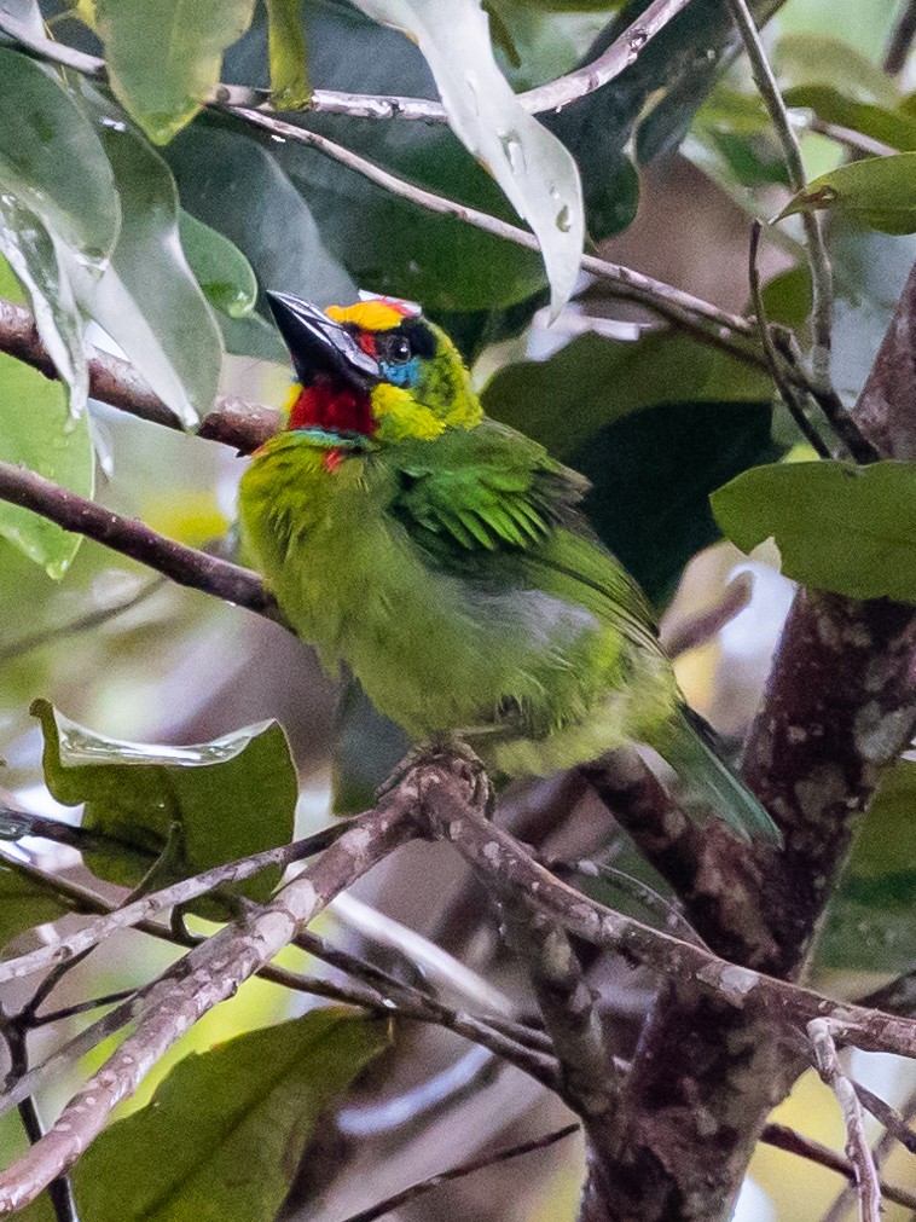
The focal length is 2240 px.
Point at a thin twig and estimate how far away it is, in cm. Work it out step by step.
Position in the image: (772, 354)
Opposite edges: (753, 223), (823, 457)
Size in pixels = sqrt((823 - 753)^2 + (457 - 223)^2) = 244 px
Actual size: about 5.9 cm
Distance from the camera = focal length * actual size / size in pixels = 2240 * 5.9 / 244 = 54.2 cm
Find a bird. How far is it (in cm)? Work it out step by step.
Position in the image: (458, 561)
Opposite edges: (267, 297), (771, 840)
Size in pixels = sqrt((771 - 267)^2 + (840 - 297)^2) = 741 px
Actual size: about 21.2 cm
Distance from the camera = focal length * actual size / size in pixels = 2240 * 21.2 / 741 = 64.1 cm
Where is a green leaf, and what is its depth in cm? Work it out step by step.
Position in the image: (151, 281)
Opposite edges: (98, 94), (189, 424)
Size in pixels = sqrt((189 - 98)^2 + (424 - 94)^2) = 342 px
Actual size: about 7.1 cm
Distance from the camera = focal length * actual size / size in pixels = 2240 * 7.1 / 342 = 46.5 cm
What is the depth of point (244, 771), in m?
0.55
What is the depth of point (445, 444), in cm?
67.2
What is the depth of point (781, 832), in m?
0.57
